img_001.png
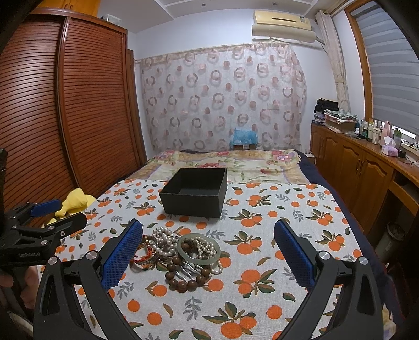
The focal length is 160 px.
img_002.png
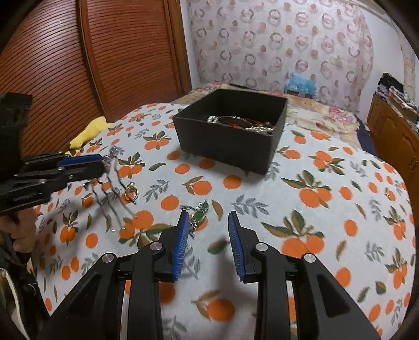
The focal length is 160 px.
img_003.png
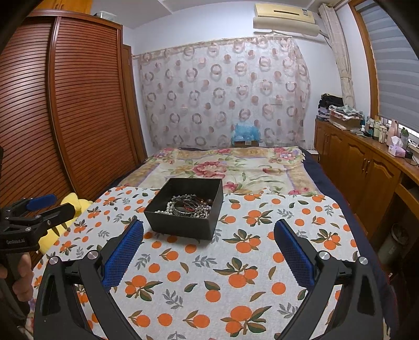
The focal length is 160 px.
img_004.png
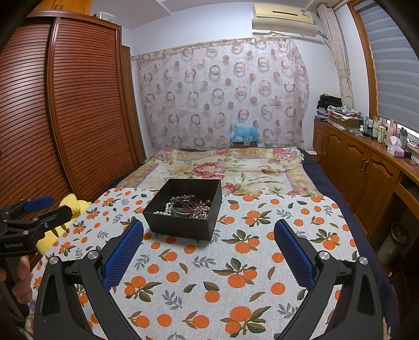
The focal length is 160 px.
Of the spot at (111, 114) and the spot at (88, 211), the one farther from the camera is the spot at (111, 114).
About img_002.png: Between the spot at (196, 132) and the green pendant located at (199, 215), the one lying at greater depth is the spot at (196, 132).
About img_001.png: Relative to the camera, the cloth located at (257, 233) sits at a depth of 275 millimetres.
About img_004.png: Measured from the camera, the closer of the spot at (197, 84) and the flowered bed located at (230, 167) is the flowered bed located at (230, 167).
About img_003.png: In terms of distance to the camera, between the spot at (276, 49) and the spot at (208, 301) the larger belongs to the spot at (276, 49).
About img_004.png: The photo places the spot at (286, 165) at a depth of 1135 millimetres.
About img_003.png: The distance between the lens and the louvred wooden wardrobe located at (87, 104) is 771 millimetres.
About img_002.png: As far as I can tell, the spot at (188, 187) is 186 millimetres from the camera.
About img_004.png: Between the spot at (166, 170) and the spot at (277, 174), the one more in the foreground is the spot at (277, 174).
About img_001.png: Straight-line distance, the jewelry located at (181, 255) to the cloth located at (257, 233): 144 millimetres.
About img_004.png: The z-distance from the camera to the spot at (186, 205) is 354 millimetres.
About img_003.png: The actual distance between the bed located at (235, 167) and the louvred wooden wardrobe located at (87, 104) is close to 1178 millimetres.
